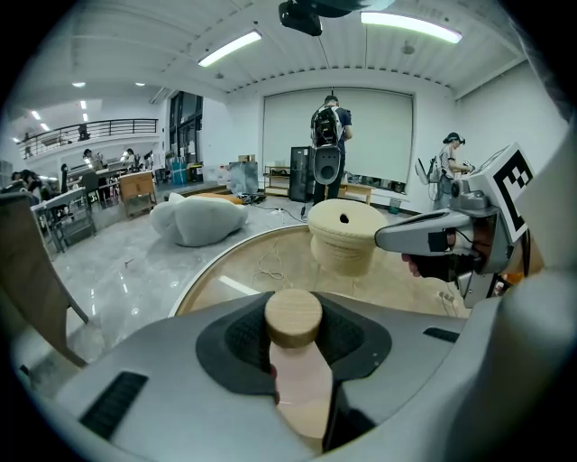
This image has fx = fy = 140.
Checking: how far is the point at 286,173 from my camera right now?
3403 millimetres
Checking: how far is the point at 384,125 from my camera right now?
2137 millimetres
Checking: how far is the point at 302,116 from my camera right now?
2733 millimetres
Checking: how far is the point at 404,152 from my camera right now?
2173 millimetres
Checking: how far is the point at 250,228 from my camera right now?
1510 millimetres
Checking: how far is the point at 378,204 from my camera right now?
2688 millimetres
